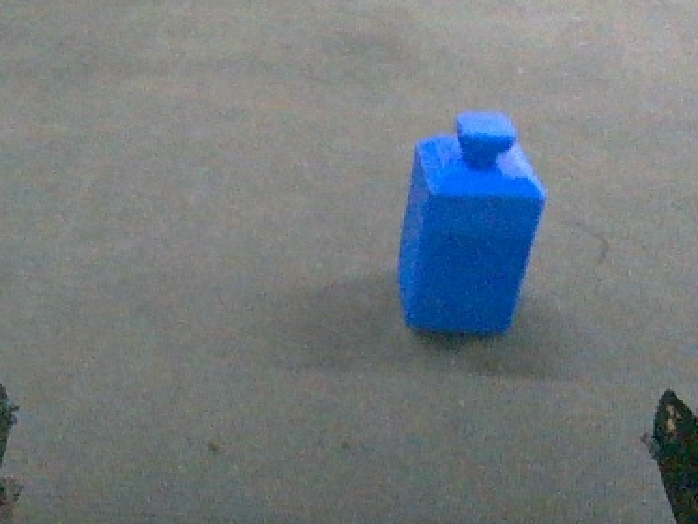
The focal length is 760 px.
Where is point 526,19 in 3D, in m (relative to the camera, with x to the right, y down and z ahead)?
(0.186, -0.257, 0.813)

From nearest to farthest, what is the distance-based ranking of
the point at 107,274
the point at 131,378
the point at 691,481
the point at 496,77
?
the point at 691,481 < the point at 131,378 < the point at 107,274 < the point at 496,77

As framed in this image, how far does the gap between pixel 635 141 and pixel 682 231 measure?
12.9cm

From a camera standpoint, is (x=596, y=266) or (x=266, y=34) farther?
(x=266, y=34)

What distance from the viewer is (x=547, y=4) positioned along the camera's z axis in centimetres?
88.0

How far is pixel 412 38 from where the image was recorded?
725mm

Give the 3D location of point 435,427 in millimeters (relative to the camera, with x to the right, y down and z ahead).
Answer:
(32, 62, 289)

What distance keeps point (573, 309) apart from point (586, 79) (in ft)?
1.169

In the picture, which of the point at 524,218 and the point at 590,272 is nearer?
the point at 524,218

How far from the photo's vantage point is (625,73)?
26.63 inches

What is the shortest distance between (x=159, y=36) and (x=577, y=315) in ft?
1.565

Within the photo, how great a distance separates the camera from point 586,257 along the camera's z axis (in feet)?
1.305

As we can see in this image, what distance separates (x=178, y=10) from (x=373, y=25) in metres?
0.198

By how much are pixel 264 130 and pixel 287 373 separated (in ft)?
0.804

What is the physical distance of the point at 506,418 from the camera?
29.7cm

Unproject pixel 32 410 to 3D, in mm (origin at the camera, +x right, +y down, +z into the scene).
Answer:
(-119, 56, 275)

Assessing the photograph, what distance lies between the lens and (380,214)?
0.420m

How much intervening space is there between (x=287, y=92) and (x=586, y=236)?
26.0 centimetres

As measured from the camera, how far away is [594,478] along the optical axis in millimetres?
278

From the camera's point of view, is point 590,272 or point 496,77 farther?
point 496,77

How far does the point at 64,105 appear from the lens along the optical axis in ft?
1.703

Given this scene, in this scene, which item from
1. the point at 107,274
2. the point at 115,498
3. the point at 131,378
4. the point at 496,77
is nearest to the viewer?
the point at 115,498

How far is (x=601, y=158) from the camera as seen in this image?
50.9cm
